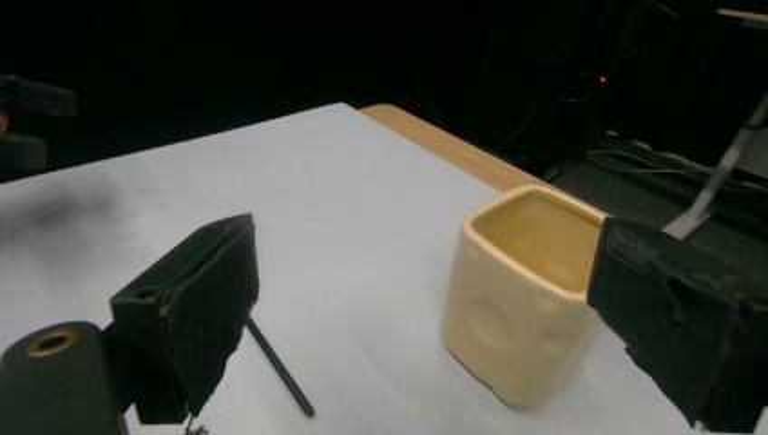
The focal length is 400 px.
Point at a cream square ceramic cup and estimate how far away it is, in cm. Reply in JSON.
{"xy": [520, 321], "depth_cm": 21.0}
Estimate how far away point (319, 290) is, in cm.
32.8
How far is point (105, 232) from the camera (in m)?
0.374
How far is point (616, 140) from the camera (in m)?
2.040
